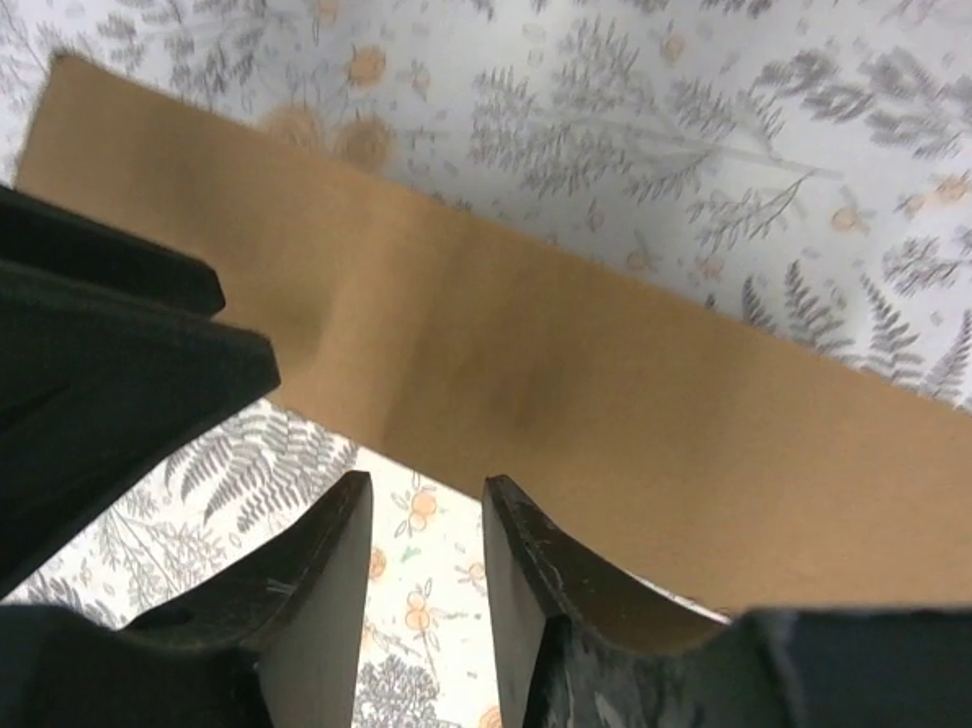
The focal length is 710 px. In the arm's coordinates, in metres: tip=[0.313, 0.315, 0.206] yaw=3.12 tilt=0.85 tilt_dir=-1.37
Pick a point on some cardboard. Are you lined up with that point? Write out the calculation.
Cardboard: at (766, 480)
Spot straight below the gripper: (443, 475)
Gap right in the image ≈ 0.070 m
Gap up in the image ≈ 0.001 m
Image right, in the arm's axes = (cos(yaw), sin(yaw)) = (cos(3.12), sin(3.12)) = (-1.000, 0.022)
Image up, in the arm's axes = (-sin(yaw), cos(yaw)) = (-0.022, -1.000)
Move = gap right · image right + gap up · image up = 0.070 · (-1.000, 0.022) + 0.001 · (-0.022, -1.000) = (-0.070, 0.001) m
Target = tip + move = (0.313, 0.315) + (-0.070, 0.001) = (0.243, 0.316) m
Distance to move = √((-0.070)² + 0.001²) = 0.070 m
Lined up (within 0.02 m)? 0.070 ≥ 0.02, so no
